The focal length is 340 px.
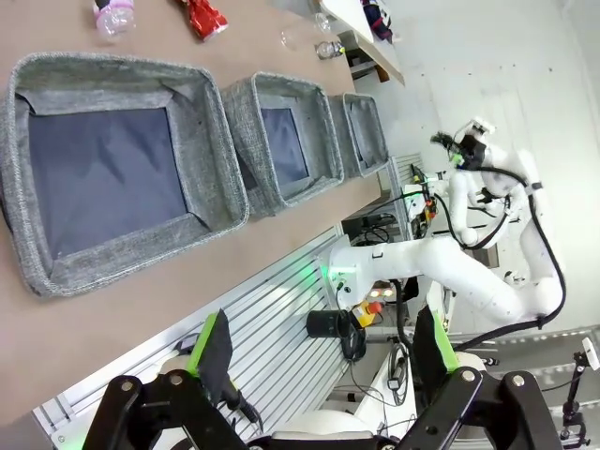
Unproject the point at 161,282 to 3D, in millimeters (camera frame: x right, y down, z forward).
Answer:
(-181, 67, 406)

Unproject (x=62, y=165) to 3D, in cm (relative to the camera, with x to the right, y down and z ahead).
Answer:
(-26.2, -7.0, 30.0)

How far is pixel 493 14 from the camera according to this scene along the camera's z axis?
2609 millimetres

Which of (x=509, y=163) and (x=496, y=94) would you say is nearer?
(x=509, y=163)

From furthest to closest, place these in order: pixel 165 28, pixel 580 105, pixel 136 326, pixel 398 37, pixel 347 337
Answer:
pixel 398 37 > pixel 580 105 > pixel 347 337 > pixel 165 28 > pixel 136 326

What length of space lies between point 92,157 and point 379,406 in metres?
1.079

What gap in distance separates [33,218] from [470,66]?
374.3cm

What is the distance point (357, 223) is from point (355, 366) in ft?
4.316

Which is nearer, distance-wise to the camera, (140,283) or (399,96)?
(140,283)

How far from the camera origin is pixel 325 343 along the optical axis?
3.303 ft

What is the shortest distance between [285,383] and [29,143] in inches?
30.54

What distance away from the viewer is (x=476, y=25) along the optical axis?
2.748 m

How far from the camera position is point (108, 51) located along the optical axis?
0.357 metres

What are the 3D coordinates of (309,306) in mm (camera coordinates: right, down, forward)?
(17, 218, 962)

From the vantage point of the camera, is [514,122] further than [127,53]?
Yes

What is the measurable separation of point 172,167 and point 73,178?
14.7 cm

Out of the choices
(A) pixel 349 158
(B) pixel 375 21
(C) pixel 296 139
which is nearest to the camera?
(C) pixel 296 139

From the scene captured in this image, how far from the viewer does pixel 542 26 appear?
93.73 inches

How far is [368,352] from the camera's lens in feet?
4.099

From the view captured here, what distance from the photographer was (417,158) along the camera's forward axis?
2682mm

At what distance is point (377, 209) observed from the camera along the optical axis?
210.7 centimetres

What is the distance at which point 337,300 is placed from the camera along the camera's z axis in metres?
1.047

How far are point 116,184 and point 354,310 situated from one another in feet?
2.949
